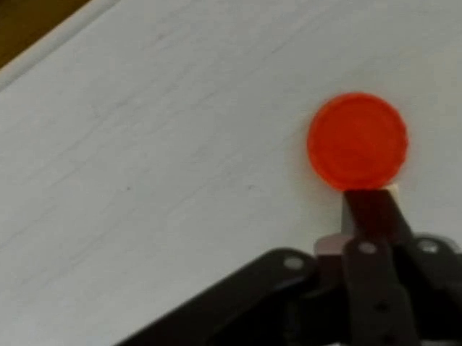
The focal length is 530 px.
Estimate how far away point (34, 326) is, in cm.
17.9
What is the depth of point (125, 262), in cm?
17.6
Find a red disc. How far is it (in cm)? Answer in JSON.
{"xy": [356, 137], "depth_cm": 17.2}
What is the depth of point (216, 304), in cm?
10.5
